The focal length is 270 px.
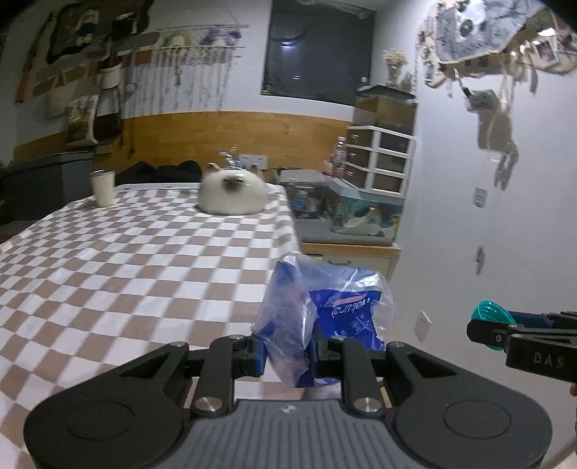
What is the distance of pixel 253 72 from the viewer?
1314 millimetres

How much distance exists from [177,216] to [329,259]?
764 mm

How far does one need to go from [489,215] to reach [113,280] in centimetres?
92.1

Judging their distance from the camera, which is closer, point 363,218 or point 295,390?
point 295,390

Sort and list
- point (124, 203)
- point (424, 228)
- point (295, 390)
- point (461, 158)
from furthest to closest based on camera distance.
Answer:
point (424, 228) > point (461, 158) > point (124, 203) > point (295, 390)

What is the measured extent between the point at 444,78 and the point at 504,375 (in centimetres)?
104.9

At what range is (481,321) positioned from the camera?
0.525 ft

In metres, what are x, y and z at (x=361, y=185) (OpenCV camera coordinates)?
(0.322, -0.342, 1.128)

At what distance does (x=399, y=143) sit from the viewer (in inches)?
40.68

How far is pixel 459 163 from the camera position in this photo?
2.481ft

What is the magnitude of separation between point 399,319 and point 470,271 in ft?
1.64

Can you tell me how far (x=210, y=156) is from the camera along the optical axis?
150.2 cm

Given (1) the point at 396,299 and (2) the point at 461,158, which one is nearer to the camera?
(2) the point at 461,158

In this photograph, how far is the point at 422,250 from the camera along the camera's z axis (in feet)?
3.35

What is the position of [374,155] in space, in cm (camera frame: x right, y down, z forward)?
(36.6, -45.7, 104.4)

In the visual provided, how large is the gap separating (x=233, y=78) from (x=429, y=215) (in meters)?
1.32

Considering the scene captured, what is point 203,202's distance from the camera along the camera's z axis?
62.7cm

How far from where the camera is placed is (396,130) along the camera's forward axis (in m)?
1.01

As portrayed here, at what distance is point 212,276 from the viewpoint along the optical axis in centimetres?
36.7

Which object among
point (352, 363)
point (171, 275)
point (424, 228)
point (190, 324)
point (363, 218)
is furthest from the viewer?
point (363, 218)

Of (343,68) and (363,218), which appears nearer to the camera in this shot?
(363,218)

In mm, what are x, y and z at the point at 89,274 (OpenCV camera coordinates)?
(-305, 18, 330)

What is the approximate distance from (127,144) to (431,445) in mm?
1890
